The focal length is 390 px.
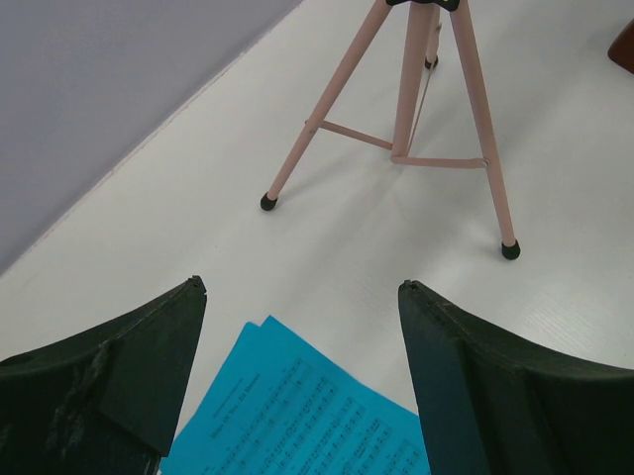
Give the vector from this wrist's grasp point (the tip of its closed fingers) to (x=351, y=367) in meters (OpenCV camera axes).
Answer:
(0.043, 0.126, 0.297)

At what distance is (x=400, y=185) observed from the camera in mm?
513

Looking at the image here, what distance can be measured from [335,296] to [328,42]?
0.402 metres

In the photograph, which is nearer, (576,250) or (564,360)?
(564,360)

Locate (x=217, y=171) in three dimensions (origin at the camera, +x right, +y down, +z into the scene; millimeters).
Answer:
(-145, -100, 550)

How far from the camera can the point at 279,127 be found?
56.2 cm

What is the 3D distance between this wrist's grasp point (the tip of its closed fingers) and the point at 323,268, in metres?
0.339

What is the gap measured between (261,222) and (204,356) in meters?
0.183

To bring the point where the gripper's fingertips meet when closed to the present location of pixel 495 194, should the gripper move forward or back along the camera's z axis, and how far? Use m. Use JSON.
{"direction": "forward", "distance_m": 0.244}

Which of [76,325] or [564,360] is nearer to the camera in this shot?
[564,360]

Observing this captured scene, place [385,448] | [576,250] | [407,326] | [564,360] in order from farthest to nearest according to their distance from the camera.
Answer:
[576,250] > [385,448] > [407,326] > [564,360]

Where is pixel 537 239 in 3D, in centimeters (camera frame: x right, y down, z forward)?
(26.6, -0.3, 46.9)

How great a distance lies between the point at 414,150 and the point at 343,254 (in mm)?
175

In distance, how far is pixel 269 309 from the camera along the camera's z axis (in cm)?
47.8

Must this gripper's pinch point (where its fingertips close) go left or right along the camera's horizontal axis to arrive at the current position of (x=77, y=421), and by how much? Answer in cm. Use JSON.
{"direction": "left", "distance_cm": 3.8}

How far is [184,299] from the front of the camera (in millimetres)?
128

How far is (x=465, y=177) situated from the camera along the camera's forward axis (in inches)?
19.93

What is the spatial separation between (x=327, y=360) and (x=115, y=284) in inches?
11.73

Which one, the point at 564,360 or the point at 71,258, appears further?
the point at 71,258

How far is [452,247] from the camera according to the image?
0.478 m

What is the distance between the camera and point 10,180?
0.472m

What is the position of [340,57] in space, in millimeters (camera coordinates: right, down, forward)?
(32, -283, 592)

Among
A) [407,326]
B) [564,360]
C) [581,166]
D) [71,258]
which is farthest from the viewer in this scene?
[71,258]

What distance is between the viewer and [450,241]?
1.577ft

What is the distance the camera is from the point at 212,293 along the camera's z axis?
49.2 centimetres

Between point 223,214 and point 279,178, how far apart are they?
0.368 ft

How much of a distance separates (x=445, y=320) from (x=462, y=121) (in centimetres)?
49.9
